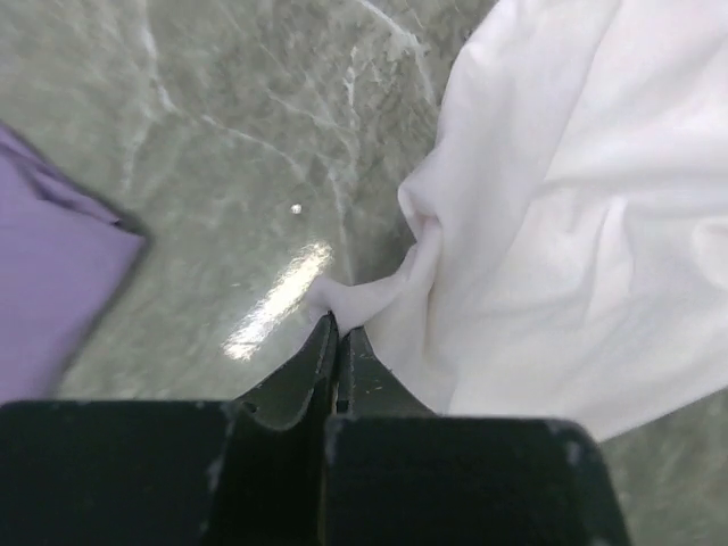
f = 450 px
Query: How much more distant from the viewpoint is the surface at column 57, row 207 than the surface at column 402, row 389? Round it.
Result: about 20 centimeters
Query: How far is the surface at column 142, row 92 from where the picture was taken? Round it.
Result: about 31 centimeters
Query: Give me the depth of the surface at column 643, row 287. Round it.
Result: about 30 centimeters
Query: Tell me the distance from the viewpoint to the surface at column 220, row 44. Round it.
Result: about 31 centimeters
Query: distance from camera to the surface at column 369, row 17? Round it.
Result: about 32 centimeters
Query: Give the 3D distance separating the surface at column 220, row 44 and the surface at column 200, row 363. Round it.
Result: about 23 centimeters
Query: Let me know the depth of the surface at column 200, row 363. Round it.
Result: about 32 centimeters
